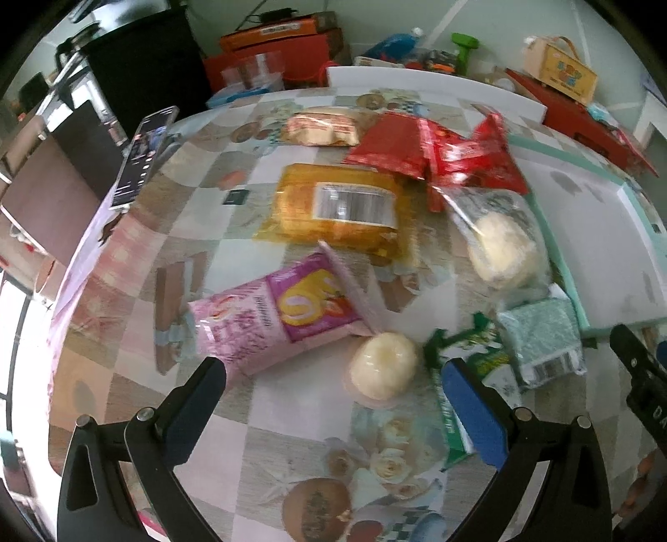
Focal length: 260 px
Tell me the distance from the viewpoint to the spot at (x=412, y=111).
Approximately 270 millimetres.
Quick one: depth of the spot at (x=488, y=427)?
Approximately 63 millimetres.
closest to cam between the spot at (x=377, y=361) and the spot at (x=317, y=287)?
The spot at (x=377, y=361).
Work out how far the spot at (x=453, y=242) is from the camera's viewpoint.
Approximately 180 millimetres.
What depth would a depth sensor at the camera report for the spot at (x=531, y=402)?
Approximately 118 millimetres.
